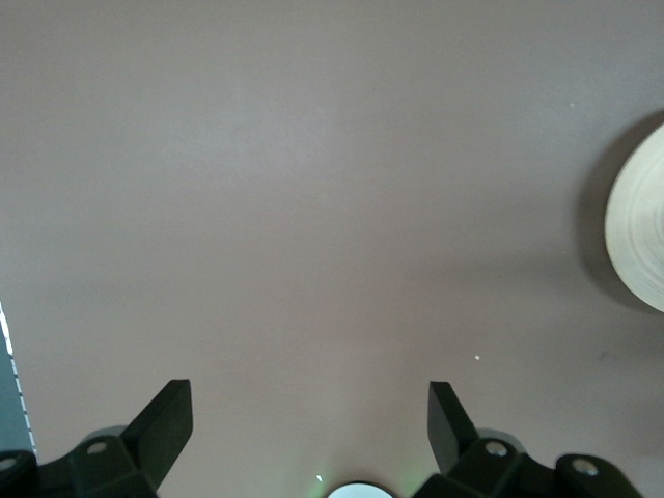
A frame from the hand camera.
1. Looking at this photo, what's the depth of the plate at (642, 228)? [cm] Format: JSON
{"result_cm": 54.6}
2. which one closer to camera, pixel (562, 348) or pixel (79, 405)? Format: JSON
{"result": "pixel (562, 348)"}
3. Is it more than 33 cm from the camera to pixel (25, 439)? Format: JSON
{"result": true}
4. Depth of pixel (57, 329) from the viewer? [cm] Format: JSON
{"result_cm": 72.4}
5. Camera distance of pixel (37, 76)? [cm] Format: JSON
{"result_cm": 62.9}
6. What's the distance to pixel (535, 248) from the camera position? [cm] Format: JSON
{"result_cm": 59.2}
